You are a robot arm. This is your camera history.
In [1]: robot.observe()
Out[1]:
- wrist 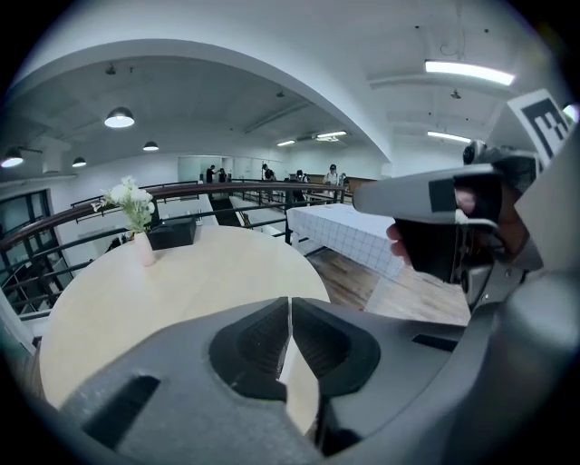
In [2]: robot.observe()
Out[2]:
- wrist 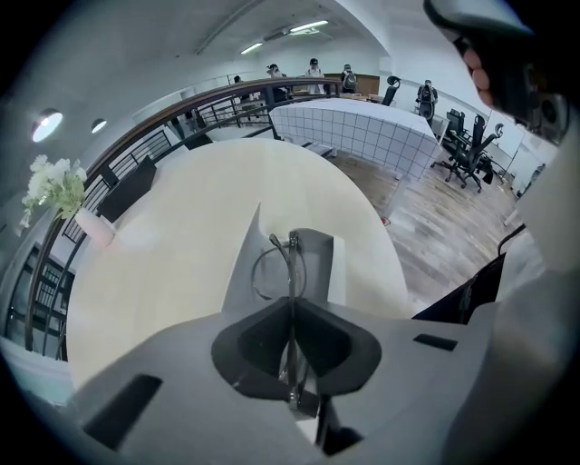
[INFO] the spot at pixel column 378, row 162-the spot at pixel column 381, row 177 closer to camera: The spot at pixel column 378, row 162.
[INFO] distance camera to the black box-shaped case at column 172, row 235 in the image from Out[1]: 471 mm.
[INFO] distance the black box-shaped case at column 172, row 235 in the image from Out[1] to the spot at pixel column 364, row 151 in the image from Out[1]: 4932 mm.
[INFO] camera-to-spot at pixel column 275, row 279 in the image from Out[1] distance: 402 mm.
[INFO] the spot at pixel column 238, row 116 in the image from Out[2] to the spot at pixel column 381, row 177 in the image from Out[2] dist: 1449 mm.
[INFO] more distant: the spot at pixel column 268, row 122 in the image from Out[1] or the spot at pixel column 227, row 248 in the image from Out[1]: The spot at pixel column 268, row 122 in the image from Out[1].
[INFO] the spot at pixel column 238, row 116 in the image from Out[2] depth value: 793 mm.
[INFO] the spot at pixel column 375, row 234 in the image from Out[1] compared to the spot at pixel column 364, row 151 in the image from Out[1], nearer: The spot at pixel column 375, row 234 in the image from Out[1].
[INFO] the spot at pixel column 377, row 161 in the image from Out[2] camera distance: 607 mm.
